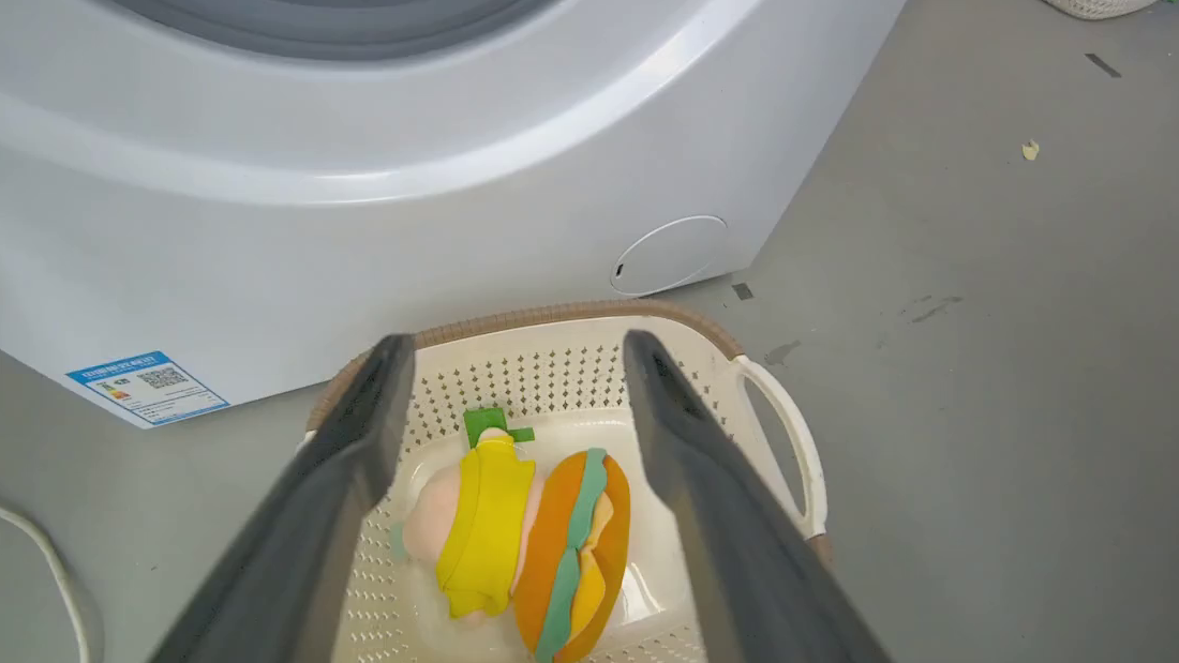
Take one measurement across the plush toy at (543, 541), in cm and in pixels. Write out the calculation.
Real size ≈ 15.7 cm
Endpoints: (430, 479), (620, 584)
Size in the image = √((620 - 430)² + (584 - 479)²) = 217 px
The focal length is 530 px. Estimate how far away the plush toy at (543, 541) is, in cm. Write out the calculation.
Depth = focal length · real size / size in the image = 530 · 15.7 / 217 = 38.3 cm
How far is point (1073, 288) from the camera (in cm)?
57.0
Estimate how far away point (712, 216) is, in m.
0.444
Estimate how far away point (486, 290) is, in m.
0.433
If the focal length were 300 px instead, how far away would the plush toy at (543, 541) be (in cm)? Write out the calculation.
Depth = focal length · real size / size in the image = 300 · 15.7 / 217 = 21.7 cm
